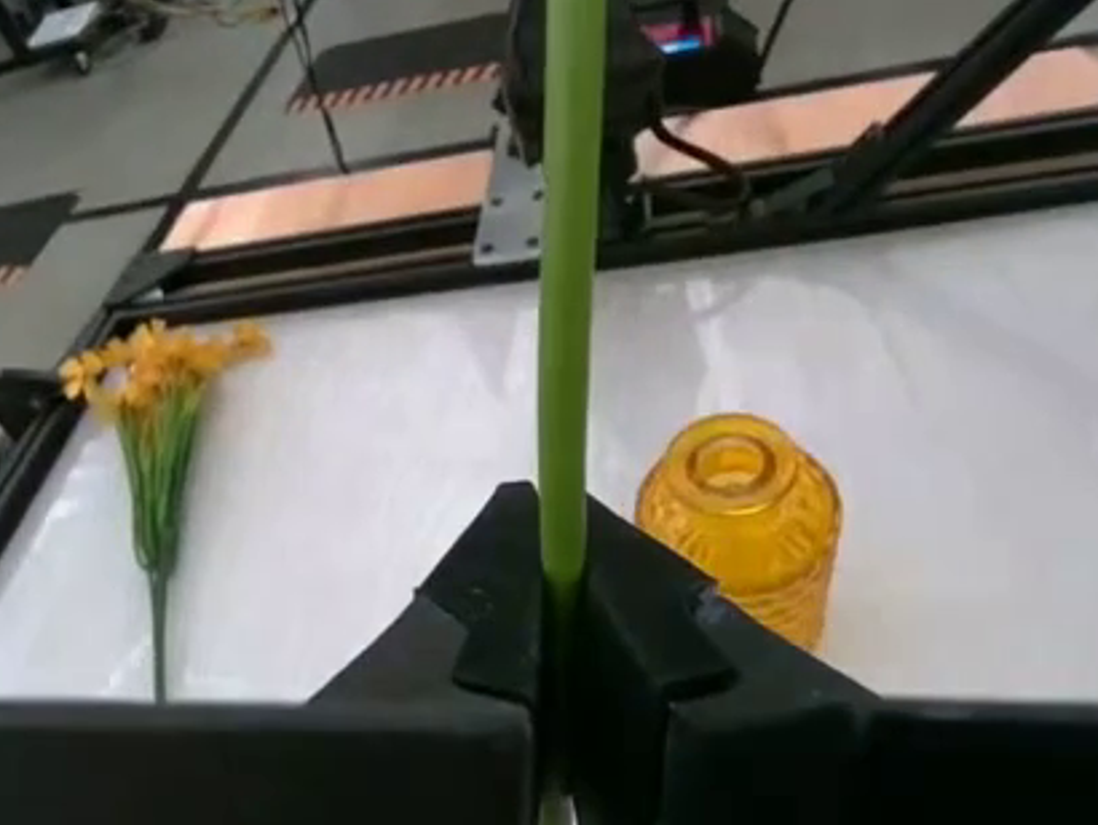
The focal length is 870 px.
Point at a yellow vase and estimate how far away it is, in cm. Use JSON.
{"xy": [737, 518], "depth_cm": 29.0}
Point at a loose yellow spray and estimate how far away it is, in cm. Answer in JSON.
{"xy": [153, 400], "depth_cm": 54.7}
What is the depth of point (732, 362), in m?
0.471
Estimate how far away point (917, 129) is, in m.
0.471
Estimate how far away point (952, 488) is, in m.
0.381
